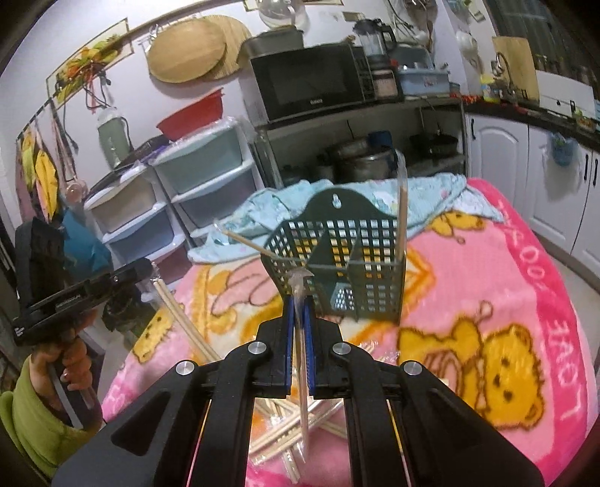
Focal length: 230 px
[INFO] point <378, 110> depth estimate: 78.0 cm
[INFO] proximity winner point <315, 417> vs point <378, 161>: point <315, 417>
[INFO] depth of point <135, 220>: 71.3 cm
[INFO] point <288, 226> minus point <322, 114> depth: -39.8 cm
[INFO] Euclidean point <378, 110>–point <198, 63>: 82.7 cm
